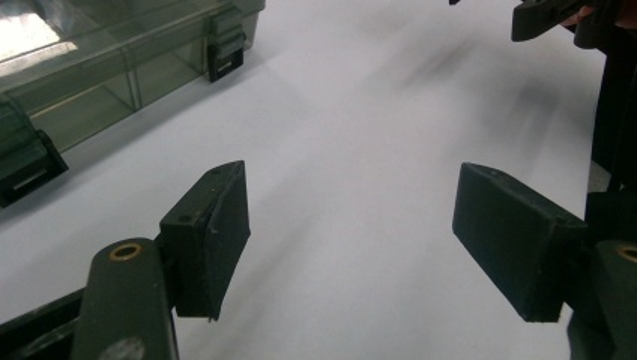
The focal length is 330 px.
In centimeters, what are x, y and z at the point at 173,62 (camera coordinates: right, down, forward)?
(-7.7, -6.3, 17.2)

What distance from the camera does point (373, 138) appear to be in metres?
0.221

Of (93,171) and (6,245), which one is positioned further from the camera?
(93,171)

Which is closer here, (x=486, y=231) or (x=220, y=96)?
(x=486, y=231)

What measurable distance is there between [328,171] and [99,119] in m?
0.121

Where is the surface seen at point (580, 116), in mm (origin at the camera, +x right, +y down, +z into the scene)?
(260, -64, 321)

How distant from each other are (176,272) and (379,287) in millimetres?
119

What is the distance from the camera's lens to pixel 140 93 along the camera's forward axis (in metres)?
0.169

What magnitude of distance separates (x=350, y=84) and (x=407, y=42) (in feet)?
0.320

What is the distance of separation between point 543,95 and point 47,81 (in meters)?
0.385

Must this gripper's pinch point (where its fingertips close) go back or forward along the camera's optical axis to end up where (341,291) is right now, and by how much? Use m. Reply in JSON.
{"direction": "forward", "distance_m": 0.047}

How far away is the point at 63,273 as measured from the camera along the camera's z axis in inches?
5.07

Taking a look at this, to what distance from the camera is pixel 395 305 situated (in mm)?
163

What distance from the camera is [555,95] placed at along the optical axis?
328 millimetres

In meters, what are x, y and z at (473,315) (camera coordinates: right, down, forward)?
(0.083, 0.072, 0.173)

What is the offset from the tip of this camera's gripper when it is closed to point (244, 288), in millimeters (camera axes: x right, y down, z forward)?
(-43, 47, 34)

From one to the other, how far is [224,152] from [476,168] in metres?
0.131

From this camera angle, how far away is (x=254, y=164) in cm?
18.3

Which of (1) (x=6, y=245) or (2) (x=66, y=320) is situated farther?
(1) (x=6, y=245)

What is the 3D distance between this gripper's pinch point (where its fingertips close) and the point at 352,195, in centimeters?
8.0

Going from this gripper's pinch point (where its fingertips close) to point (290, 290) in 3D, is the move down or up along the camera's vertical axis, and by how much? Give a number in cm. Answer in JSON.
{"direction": "down", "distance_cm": 4.9}

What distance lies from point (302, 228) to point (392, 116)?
118 millimetres

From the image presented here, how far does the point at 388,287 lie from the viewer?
0.167 meters

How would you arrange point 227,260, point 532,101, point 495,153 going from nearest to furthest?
point 227,260
point 495,153
point 532,101

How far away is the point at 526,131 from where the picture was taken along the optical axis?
11.04 inches

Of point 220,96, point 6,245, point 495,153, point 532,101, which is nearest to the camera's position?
point 6,245

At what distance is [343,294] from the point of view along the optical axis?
0.518 feet
